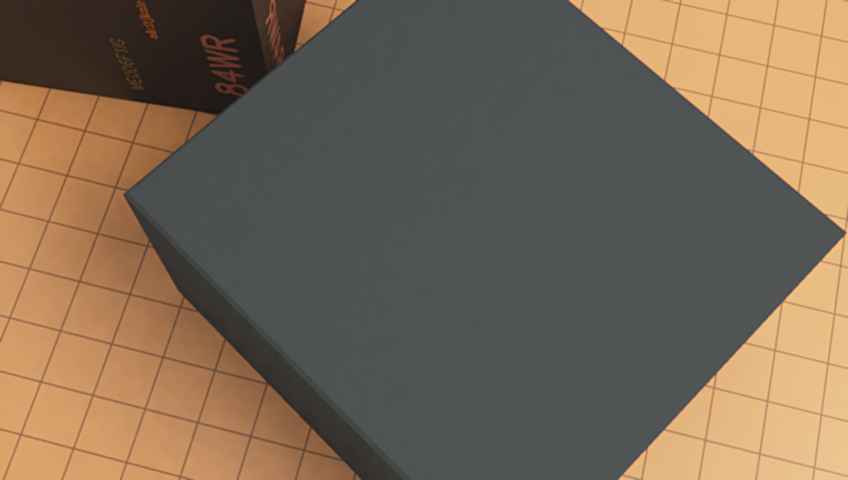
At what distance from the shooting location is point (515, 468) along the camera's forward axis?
7.50 inches

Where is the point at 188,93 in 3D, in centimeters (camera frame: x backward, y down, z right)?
(-26.8, -3.5, -5.6)

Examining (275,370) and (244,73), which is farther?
(244,73)

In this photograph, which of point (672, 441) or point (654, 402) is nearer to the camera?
point (654, 402)

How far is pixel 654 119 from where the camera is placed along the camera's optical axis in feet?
0.703

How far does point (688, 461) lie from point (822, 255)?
0.214ft

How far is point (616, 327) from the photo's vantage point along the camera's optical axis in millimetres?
200

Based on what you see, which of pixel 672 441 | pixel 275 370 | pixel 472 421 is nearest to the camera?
pixel 472 421

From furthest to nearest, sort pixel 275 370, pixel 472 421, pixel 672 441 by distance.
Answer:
pixel 672 441, pixel 275 370, pixel 472 421

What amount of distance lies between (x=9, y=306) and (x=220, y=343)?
4.9 centimetres

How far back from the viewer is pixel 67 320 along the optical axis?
0.846ft

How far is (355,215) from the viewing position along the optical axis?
20.6cm

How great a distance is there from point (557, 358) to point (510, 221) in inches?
1.05

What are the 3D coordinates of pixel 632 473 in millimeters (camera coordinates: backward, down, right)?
(-249, 51, 46)

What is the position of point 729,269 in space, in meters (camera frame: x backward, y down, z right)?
(-0.204, 0.005, 0.055)

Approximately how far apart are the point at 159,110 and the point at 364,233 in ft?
0.312

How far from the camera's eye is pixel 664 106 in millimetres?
215

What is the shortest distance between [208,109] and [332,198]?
8.0cm

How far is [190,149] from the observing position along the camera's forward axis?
0.210 metres

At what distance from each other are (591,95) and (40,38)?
125mm

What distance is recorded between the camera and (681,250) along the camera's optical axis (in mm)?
205

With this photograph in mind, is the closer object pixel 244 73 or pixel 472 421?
pixel 472 421

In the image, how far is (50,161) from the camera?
0.272 meters
